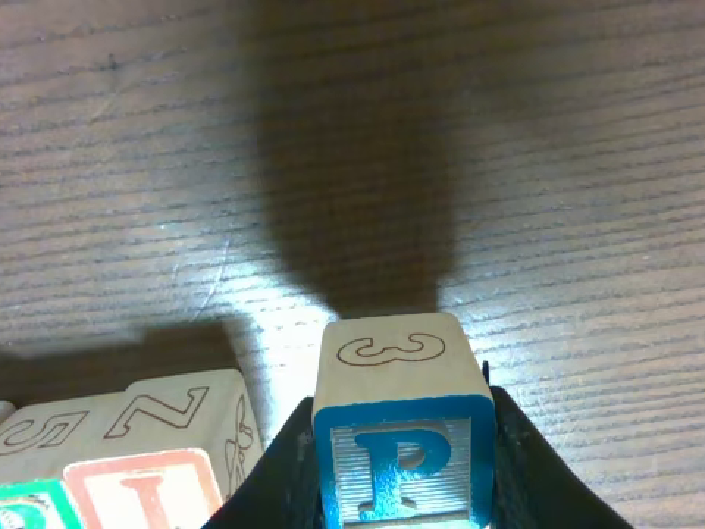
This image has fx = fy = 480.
**Question:** From the viewpoint of this shot, is pixel column 594, row 137 under 20 centimeters away? Return a boolean.
**Answer:** true

**Question:** Is pixel column 413, row 247 more than 20 centimeters from where the picture was taken? Return a boolean.
**Answer:** false

**Question:** camera to pixel column 495, row 187 distance pls
In cm, please.
**Answer:** 11.0 centimeters

**Question:** I need to know if pixel column 331, row 448 is closer than 4 centimeters to the camera. Return a boolean.
**Answer:** false

